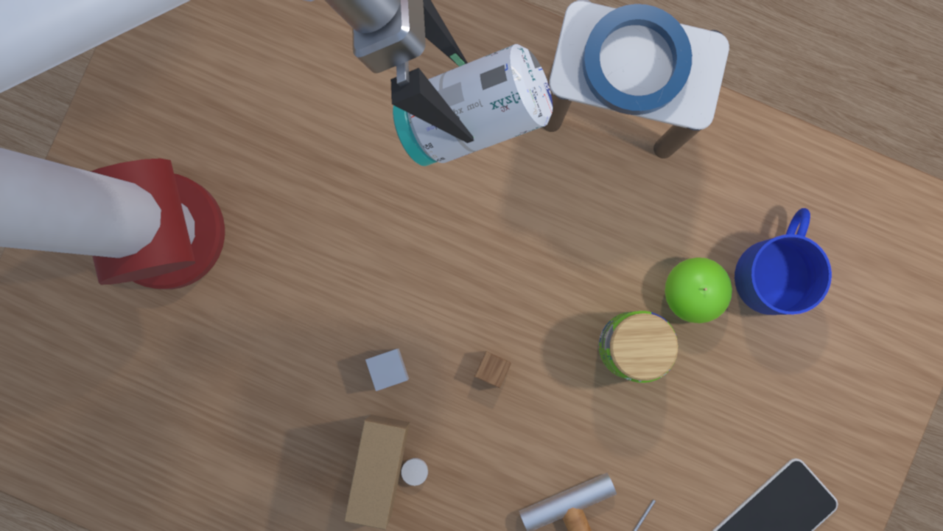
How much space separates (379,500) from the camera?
1290mm

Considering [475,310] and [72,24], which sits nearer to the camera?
[72,24]

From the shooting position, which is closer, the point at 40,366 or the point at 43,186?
the point at 43,186

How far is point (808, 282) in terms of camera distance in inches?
54.60

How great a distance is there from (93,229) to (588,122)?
0.60 meters

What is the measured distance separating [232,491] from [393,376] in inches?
9.20

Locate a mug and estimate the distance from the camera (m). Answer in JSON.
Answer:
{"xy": [784, 271], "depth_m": 1.391}

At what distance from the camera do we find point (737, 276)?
138.0 centimetres

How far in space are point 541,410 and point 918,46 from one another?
4.020 feet

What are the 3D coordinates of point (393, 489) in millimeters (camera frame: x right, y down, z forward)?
(-84, 242, 1295)

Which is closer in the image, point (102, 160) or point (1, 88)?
point (1, 88)

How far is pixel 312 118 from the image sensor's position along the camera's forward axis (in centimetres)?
140.4

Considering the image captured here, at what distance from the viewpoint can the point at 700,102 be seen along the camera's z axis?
1.20 m

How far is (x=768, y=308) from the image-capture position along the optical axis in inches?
52.01

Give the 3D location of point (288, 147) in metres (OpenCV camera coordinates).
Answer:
(-0.214, -0.138, 1.402)

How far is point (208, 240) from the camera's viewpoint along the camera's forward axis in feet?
4.47

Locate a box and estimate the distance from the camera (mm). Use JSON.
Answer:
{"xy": [376, 471], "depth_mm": 1292}

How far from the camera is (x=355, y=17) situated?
918 millimetres

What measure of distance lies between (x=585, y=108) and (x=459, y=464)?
43.9 centimetres
